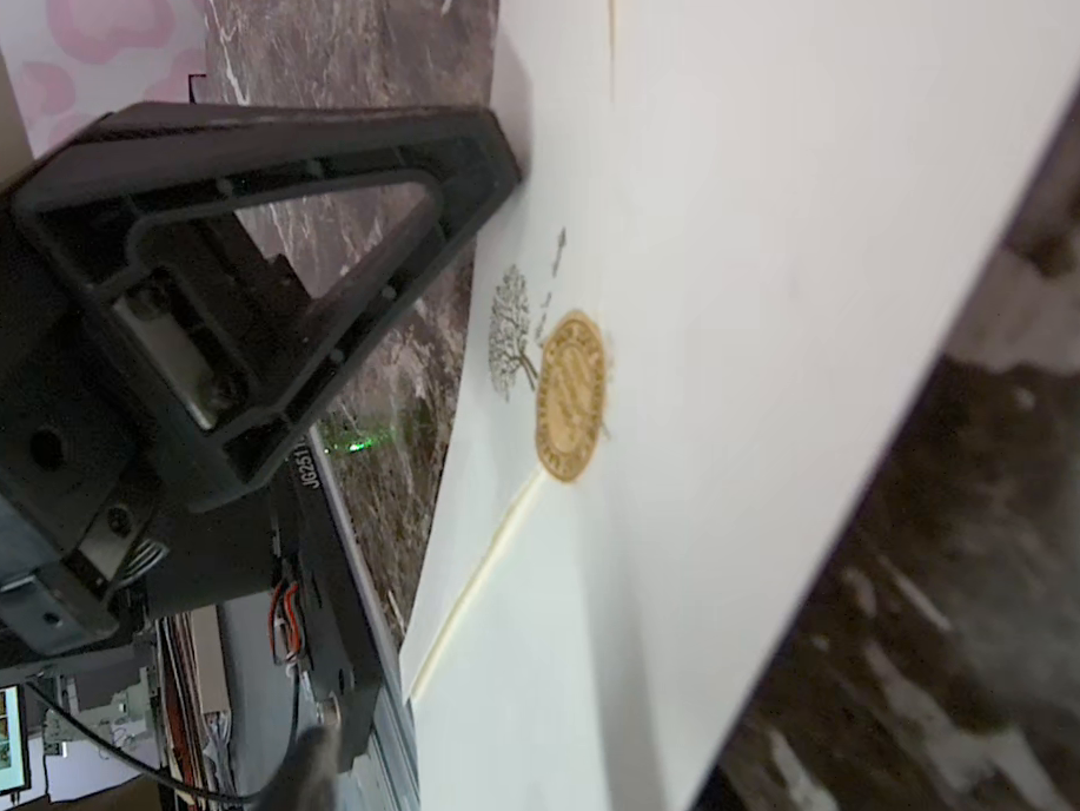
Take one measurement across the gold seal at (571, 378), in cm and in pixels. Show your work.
Real size ~ 2.9 cm
Edges: (565, 481), (576, 312)
Size in pixels = sqrt((576 - 565)**2 + (481 - 312)**2) = 169 px
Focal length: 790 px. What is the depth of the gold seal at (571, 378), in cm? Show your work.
Depth = focal length * real size / size in pixels = 790 * 2.9 / 169 = 13.6 cm
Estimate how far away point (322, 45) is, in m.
0.256
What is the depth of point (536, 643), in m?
0.156
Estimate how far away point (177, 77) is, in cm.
54.1
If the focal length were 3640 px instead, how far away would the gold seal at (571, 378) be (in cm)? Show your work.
Depth = focal length * real size / size in pixels = 3640 * 2.9 / 169 = 62.5 cm
